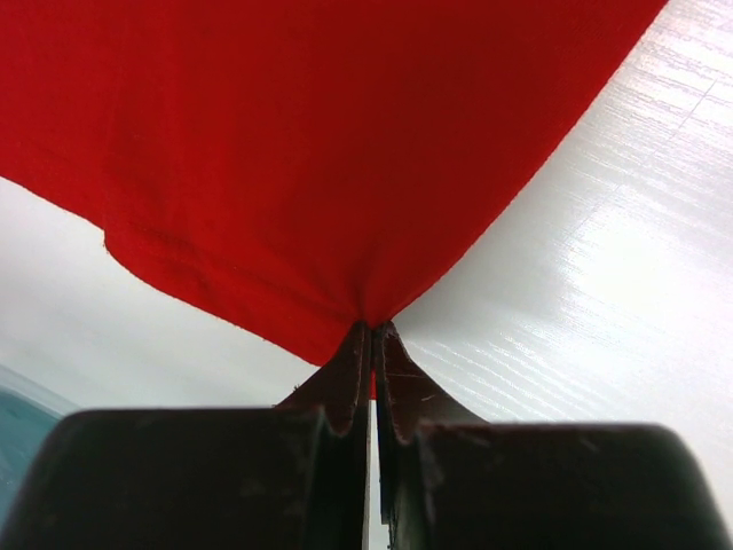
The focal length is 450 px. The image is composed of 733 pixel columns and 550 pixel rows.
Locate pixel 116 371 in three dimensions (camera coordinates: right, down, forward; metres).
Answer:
(-0.132, 0.049, 0.228)

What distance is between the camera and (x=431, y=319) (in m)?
0.142

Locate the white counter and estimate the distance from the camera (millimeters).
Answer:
(596, 275), 117 millimeters

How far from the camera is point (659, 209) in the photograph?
10.3 cm

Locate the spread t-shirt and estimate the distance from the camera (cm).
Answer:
(298,149), 12.1 cm

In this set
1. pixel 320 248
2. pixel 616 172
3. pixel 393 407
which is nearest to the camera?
pixel 393 407

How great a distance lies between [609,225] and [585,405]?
63mm

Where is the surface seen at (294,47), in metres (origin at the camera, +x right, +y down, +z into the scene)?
(-0.019, -0.055, 0.107)

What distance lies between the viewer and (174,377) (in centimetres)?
21.2

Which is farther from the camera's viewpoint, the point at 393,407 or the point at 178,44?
the point at 178,44

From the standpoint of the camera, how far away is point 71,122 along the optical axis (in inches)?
5.73

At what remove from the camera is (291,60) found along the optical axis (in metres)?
0.109

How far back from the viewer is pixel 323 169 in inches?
4.80

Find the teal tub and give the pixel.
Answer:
(14,441)

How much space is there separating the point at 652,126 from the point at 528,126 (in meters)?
0.025

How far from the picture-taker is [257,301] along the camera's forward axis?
0.156m

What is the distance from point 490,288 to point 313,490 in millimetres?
102

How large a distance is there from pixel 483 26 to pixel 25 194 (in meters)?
0.181

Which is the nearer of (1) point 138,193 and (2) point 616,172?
(2) point 616,172

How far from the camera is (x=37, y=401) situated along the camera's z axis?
28.2cm
